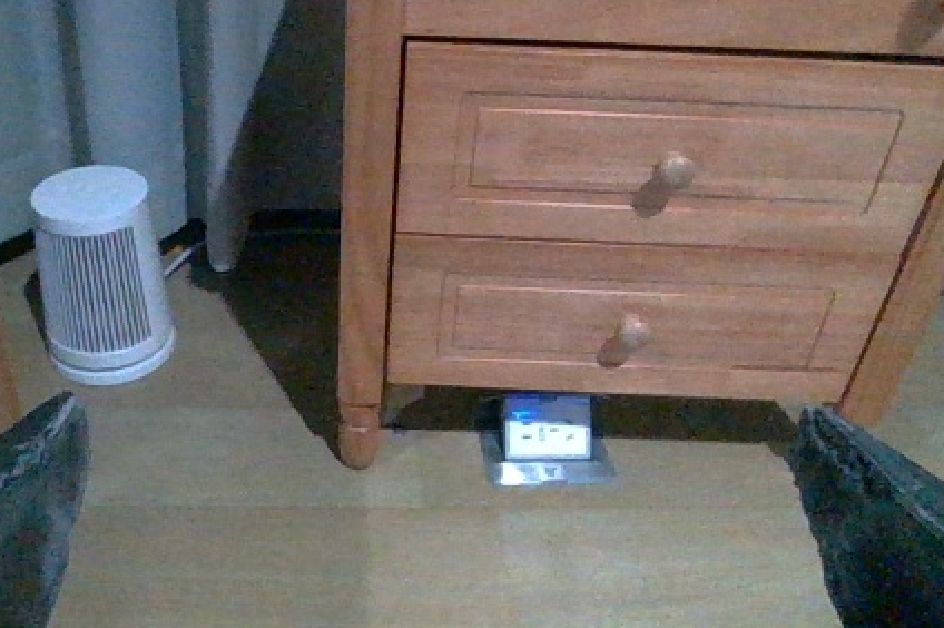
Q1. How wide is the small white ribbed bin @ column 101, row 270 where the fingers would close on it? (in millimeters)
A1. For the small white ribbed bin @ column 101, row 270, the width is 116 millimeters.

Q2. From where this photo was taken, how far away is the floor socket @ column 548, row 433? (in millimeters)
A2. In this image, the depth of the floor socket @ column 548, row 433 is roughly 788 millimeters.

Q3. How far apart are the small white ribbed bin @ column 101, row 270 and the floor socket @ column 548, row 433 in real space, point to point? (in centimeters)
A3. distance from the small white ribbed bin @ column 101, row 270 to the floor socket @ column 548, row 433 is roughly 43.6 centimeters

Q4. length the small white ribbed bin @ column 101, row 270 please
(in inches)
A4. The true length of the small white ribbed bin @ column 101, row 270, not its pixel size, is 8.7 inches.

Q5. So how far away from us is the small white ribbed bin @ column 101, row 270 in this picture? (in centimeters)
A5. Looking through the camera, the small white ribbed bin @ column 101, row 270 is about 83.2 centimeters away.

